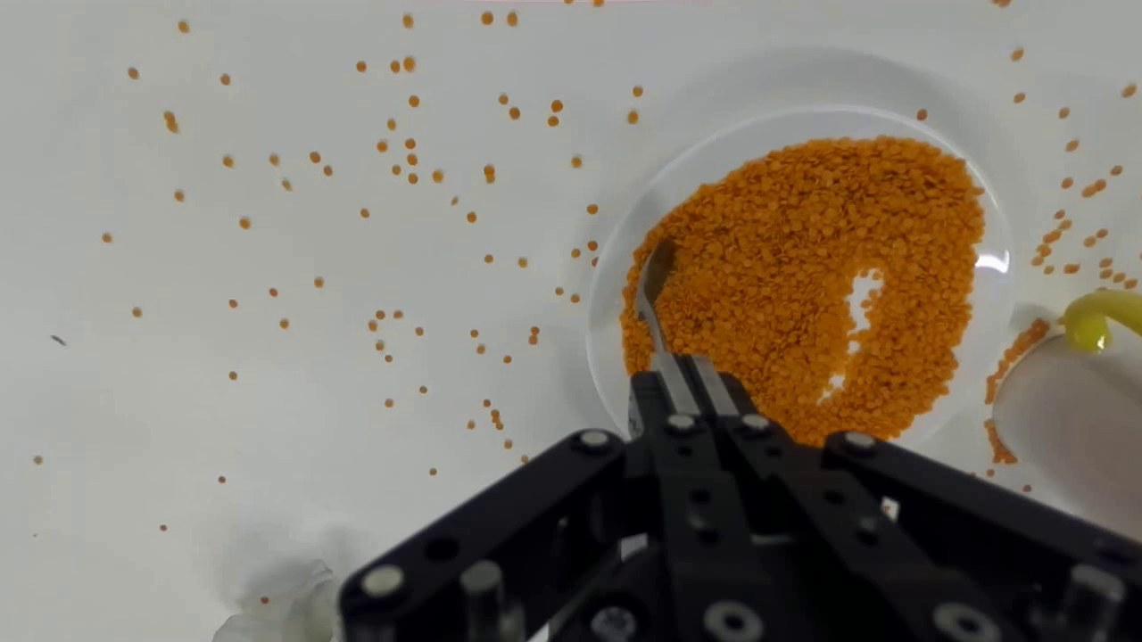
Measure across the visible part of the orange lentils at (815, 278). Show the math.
Actual size ≈ 15.3 cm
Opposite edges: (649, 231), (969, 322)
Size in the image = √((969 − 649)² + (322 − 231)²) = 333 px
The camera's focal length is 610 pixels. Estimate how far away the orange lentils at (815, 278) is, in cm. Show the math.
Depth = focal length × actual size / size in the image = 610 × 15.3 / 333 = 28.0 cm
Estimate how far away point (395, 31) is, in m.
0.245
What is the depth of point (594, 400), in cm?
31.1
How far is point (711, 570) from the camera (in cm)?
7.8
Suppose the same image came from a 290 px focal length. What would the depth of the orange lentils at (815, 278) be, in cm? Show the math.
Depth = focal length × actual size / size in the image = 290 × 15.3 / 333 = 13.3 cm
